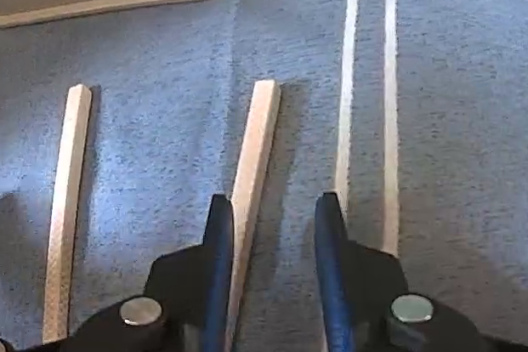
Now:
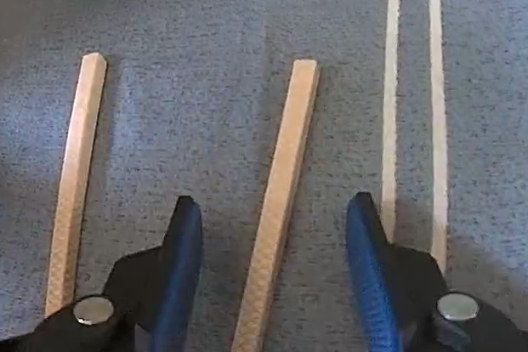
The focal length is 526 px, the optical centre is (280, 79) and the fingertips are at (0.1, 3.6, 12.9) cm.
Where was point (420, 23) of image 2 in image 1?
[375, 37]
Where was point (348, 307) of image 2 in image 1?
[305, 307]
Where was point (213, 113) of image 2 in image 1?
[186, 135]
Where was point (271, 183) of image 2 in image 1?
[236, 197]
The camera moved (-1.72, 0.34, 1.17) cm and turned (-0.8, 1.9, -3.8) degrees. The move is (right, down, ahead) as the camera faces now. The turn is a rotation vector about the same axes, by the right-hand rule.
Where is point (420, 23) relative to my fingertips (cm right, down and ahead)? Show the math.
In image 1: (375, 37)
Lens distortion: small
With the camera's turn undone = (375, 37) rotated by (0.8, -1.9, 3.8) degrees = (360, 36)
Parallax in x = 360 - 420 = -60 px
Pixels from centre = 360 - 280 = 80 px
Depth = (focal length × move right - pixels from centre × move ahead) / parallax = (526 × (-1.72) - 80 × 1.17) / (-60) = (-904.72 - 93.6) / (-60) = -998.32 / (-60) = 16.6 cm
Right of the camera ≈ 4.6 cm
Down from the camera ≈ -1.8 cm
From the fingertips = (right, down, depth) - fingertips = (4.6, -1.8, 16.6) - (0.1, 3.6, 12.9) = (4.5, -5.4, 3.7) cm
Between the fingers? no
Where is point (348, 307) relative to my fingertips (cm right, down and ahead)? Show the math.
In image 1: (305, 307)
Lens distortion: significant, but it mostly cancels in the depth
With the camera's turn undone = (305, 307) rotated by (0.8, -1.9, 3.8) degrees = (273, 299)
Parallax in x = 273 - 348 = -75 px
Pixels from centre = 273 - 280 = -7 px
Depth = (focal length × move right - pixels from centre × move ahead) / parallax = (526 × (-1.72) - (-7) × 1.17) / (-75) = (-904.72 - (-8.19)) / (-75) = -896.53 / (-75) = 12.0 cm
Right of the camera ≈ 1.7 cm
Down from the camera ≈ 5.6 cm
From the fingertips = (right, down, depth) - fingertips = (1.7, 5.6, 12.0) - (0.1, 3.6, 12.9) = (1.6, 2.0, -0.9) cm
Between the fingers? maybe
